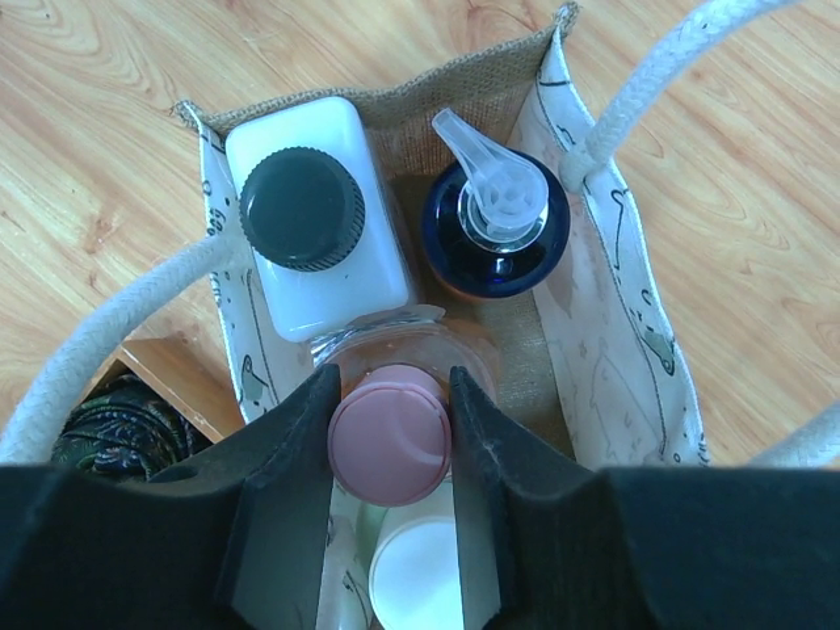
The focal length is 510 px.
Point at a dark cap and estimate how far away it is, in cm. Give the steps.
Pixel: (302, 204)
Edge pixels: (240, 209), (364, 209)
Span in pixels = 364 − 240 = 124 px
True span ≈ 3.5 cm
Distance = focal length × true span / span in pixels = 510 × 3.5 / 124 = 14.4 cm
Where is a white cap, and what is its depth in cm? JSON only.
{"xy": [508, 187], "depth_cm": 14.3}
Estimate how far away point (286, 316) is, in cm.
16.2
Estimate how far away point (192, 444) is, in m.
0.28
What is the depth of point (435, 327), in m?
0.17
